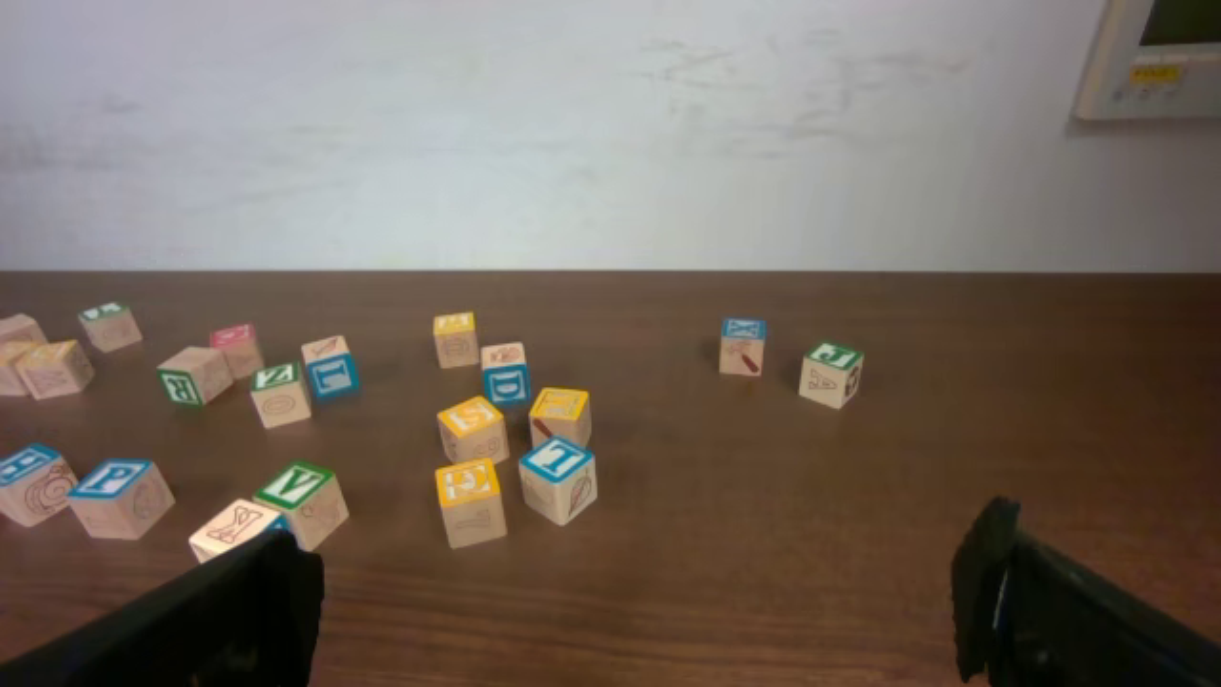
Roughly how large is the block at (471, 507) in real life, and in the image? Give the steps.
Real span ≈ 4.2 cm
Edges: (462, 462), (479, 542)
Span in pixels = √((479 − 462)² + (542 − 462)²) = 82 px
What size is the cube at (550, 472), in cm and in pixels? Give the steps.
Real span ≈ 4.4 cm
Edges: (526, 456), (592, 501)
Span in pixels = √((592 − 526)² + (501 − 456)²) = 80 px
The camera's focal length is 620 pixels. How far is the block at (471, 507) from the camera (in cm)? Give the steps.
Distance from the camera = focal length × real span ÷ span in pixels = 620 × 4.2 ÷ 82 = 31.8 cm
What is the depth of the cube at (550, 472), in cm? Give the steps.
Distance from the camera = focal length × real span ÷ span in pixels = 620 × 4.4 ÷ 80 = 34.1 cm
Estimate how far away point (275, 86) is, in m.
0.574
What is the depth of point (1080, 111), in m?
0.517
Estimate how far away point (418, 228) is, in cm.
63.1
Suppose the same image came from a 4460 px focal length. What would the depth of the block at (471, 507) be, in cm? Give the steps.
Distance from the camera = focal length × real span ÷ span in pixels = 4460 × 4.2 ÷ 82 = 228.4 cm
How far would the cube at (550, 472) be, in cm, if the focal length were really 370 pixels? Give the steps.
Distance from the camera = focal length × real span ÷ span in pixels = 370 × 4.4 ÷ 80 = 20.4 cm
